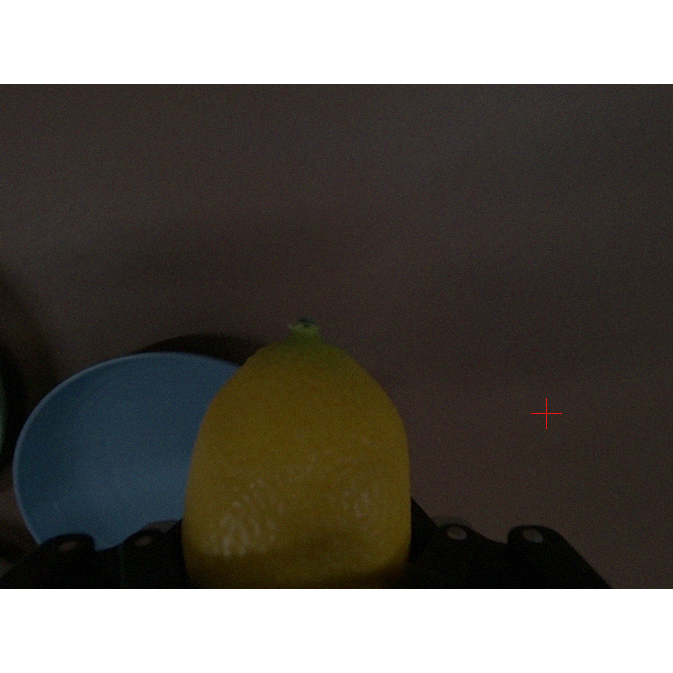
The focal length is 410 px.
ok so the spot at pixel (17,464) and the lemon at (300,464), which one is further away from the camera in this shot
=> The spot at pixel (17,464).
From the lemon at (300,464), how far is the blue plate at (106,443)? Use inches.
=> 8.6 in.
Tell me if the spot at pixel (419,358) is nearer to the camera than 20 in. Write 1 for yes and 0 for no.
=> 1
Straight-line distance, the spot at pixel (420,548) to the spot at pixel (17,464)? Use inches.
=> 9.9 in.
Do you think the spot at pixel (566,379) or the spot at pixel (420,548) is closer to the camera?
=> The spot at pixel (420,548).
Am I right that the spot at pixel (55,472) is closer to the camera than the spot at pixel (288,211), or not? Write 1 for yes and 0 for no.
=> 0
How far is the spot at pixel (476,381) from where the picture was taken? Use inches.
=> 10.2 in.
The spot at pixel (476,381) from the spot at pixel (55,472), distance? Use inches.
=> 10.8 in.
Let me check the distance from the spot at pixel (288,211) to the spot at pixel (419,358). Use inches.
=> 4.6 in.
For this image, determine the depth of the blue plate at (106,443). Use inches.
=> 10.1 in.
